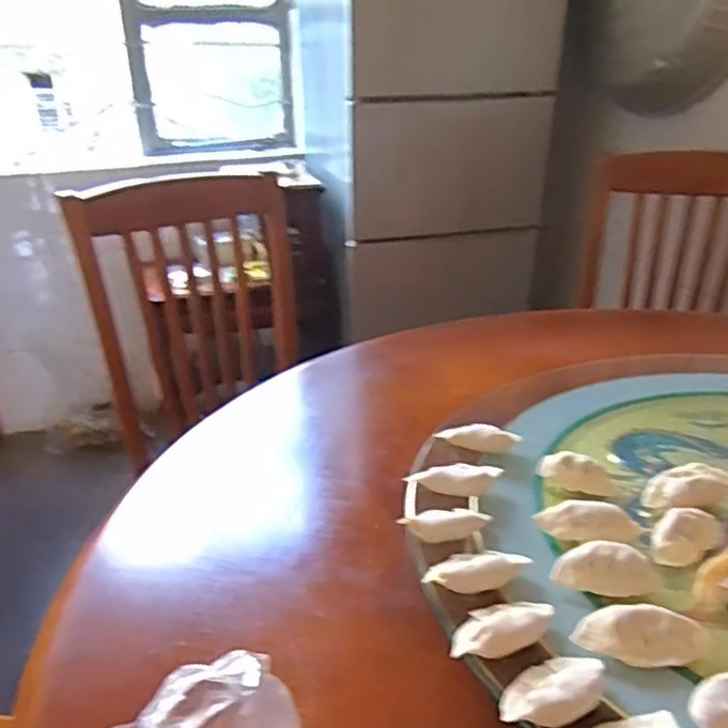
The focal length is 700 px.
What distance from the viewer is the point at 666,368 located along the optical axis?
0.901 metres

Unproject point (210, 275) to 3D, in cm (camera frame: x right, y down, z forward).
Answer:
(-31.7, -16.6, 147.3)

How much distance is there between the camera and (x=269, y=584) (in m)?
0.535

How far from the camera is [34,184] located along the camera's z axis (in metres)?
2.208

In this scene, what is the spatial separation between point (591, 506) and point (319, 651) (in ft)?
0.761

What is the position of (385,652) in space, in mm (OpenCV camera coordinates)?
(15, 209, 475)

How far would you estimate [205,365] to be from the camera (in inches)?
58.19

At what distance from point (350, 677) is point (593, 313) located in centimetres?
82.6

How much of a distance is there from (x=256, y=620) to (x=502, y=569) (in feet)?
0.609

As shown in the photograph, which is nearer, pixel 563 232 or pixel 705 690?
pixel 705 690

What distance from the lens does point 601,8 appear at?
1.827m

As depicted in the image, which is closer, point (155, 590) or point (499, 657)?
point (499, 657)

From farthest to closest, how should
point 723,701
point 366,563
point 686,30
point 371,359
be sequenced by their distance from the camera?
point 686,30 → point 371,359 → point 366,563 → point 723,701

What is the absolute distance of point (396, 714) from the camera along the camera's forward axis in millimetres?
431

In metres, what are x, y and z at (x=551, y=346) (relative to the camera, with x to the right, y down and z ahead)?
(0.267, -0.014, 1.021)

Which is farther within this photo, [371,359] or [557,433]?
[371,359]

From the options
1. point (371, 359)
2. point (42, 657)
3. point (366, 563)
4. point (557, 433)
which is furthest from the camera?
point (371, 359)

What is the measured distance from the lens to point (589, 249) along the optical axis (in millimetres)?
1606

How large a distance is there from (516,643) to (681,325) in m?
0.801

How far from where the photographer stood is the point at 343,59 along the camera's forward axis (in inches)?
69.57

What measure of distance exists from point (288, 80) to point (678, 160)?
135.6 cm

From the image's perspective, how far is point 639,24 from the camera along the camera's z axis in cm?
172.0

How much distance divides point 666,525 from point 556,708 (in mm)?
203
